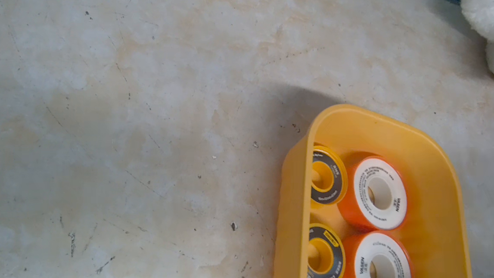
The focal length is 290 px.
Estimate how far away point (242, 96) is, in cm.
29.7
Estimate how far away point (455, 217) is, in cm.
25.1
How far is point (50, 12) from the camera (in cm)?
25.8
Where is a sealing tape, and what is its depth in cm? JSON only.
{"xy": [371, 207], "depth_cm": 27.0}
